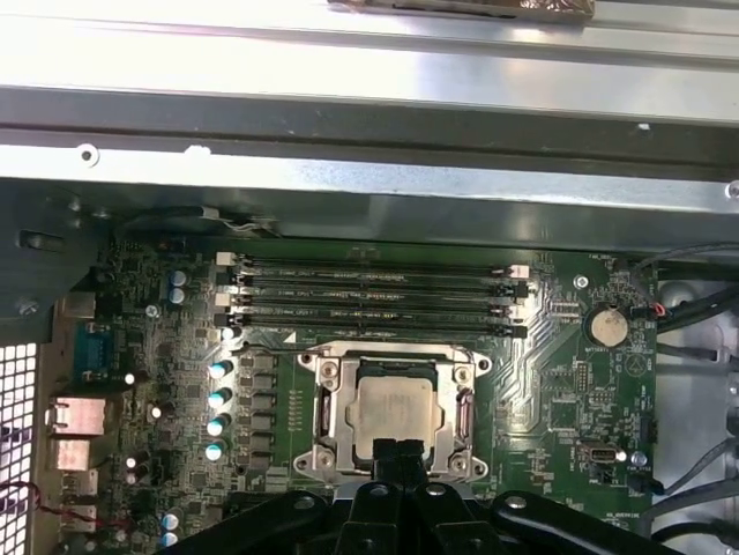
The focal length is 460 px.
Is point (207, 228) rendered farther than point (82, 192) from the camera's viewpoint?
Yes

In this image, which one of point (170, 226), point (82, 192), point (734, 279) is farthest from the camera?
point (734, 279)

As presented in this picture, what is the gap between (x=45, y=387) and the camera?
0.21 meters

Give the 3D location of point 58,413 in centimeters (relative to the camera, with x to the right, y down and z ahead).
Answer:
(-14.2, 6.0, 20.8)

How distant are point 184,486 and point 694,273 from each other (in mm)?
308

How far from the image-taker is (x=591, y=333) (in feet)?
0.79

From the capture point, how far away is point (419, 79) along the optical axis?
273mm

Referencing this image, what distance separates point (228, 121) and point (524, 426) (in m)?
0.22

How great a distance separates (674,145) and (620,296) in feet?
0.56

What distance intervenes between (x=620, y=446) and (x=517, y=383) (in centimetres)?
6.5

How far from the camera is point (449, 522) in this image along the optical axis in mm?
100

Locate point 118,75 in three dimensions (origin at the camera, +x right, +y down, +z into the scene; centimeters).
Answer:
(-14.5, -12.1, 26.5)

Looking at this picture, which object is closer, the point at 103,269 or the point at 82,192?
the point at 82,192

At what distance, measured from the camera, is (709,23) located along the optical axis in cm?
28.0

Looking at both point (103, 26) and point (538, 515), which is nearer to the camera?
point (538, 515)

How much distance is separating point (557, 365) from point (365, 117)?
19.9cm

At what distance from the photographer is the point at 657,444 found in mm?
260

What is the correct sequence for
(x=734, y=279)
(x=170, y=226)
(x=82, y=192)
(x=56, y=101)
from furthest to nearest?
(x=734, y=279) > (x=170, y=226) > (x=82, y=192) > (x=56, y=101)

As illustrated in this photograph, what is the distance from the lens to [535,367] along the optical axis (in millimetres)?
245

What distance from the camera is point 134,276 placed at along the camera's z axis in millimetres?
240

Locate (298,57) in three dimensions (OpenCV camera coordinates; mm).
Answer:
(-41, -134, 271)

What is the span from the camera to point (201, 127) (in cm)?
9.4

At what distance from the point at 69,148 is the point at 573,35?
0.949ft
